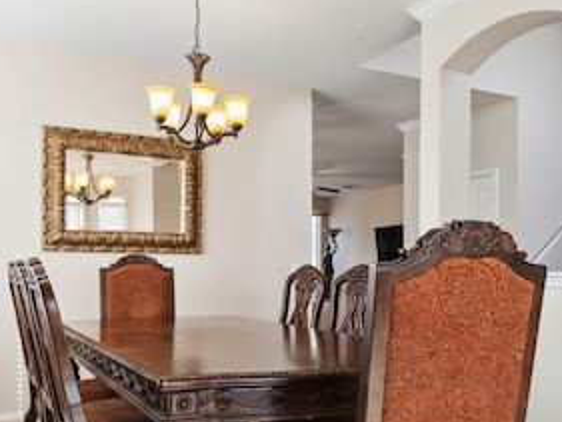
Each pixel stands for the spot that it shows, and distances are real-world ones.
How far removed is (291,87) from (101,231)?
6.79 ft

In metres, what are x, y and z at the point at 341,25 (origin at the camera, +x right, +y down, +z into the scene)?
(0.39, -1.18, 4.20)

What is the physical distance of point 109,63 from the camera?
15.4 ft

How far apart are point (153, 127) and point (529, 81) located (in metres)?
3.30

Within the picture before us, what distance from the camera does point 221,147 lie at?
5.09 metres

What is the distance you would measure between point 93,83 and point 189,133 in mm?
781

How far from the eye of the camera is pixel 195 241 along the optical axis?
4873 millimetres

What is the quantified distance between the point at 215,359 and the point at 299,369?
29 cm

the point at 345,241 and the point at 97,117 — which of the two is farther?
the point at 345,241

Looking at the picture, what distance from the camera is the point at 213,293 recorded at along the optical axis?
4.93m

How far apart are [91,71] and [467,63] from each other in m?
2.60

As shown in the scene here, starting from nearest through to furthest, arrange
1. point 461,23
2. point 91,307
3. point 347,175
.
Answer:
point 461,23, point 91,307, point 347,175

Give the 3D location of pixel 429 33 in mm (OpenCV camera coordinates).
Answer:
(892, -1050, 3895)

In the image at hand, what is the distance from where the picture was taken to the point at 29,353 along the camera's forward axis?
7.51 ft

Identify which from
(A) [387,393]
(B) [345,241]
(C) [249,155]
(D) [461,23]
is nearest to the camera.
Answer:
(A) [387,393]

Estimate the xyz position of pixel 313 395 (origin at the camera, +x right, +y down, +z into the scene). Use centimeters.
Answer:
(8, 47, 155)

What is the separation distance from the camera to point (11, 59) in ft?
14.4

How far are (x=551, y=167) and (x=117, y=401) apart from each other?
471 cm

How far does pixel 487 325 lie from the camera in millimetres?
1261

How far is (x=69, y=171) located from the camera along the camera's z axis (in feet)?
14.6

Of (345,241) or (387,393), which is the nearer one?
(387,393)

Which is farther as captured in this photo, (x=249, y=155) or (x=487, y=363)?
(x=249, y=155)

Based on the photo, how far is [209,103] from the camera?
3.33 m
